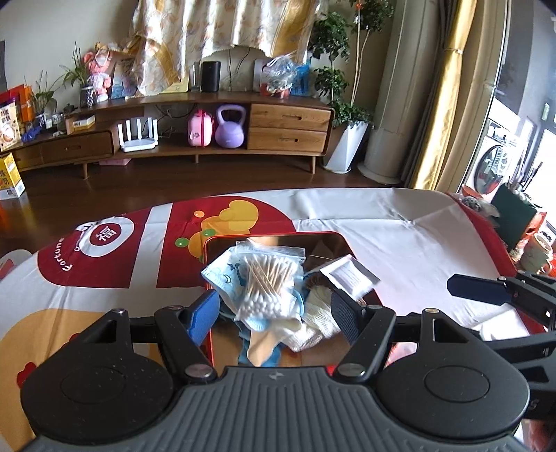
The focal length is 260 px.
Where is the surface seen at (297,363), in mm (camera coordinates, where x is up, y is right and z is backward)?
(-137, 23, -244)

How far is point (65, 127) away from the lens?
1.10 meters

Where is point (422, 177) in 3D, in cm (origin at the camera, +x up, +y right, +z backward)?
(35.9, 98.5, -151.2)

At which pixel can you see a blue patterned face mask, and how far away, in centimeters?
(226,278), 25.7 centimeters

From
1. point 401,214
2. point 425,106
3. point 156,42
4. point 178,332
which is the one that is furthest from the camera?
point 425,106

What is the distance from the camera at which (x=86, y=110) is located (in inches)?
44.45

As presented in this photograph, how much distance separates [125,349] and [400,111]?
6.012 ft

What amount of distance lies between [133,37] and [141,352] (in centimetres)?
168.4

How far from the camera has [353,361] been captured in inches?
2.36

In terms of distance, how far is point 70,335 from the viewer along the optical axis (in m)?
0.22

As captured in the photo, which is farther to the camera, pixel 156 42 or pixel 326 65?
pixel 326 65

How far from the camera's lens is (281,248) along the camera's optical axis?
0.30m

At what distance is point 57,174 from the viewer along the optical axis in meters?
1.36

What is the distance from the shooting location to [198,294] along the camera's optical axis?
0.31 metres

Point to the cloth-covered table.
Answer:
(400, 240)

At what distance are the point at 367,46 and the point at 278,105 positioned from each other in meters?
0.78

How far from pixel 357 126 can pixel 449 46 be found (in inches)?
34.51

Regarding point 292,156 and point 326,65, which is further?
point 292,156

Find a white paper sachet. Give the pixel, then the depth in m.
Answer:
[349,274], 0.265 m

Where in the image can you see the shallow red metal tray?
(207,264)

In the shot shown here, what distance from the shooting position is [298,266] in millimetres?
289
